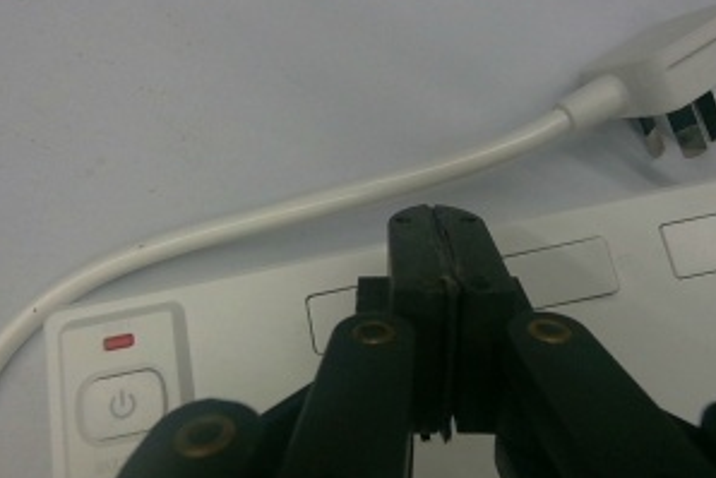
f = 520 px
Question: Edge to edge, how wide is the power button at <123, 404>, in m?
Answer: Around 0.013 metres.

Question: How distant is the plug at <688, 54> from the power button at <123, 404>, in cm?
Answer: Around 15.5 centimetres.

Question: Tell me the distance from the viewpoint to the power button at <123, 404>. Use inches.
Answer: Around 4.6 inches.

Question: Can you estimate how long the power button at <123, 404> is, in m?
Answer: Around 0.019 metres.

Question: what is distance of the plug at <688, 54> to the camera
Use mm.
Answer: Around 124 millimetres.

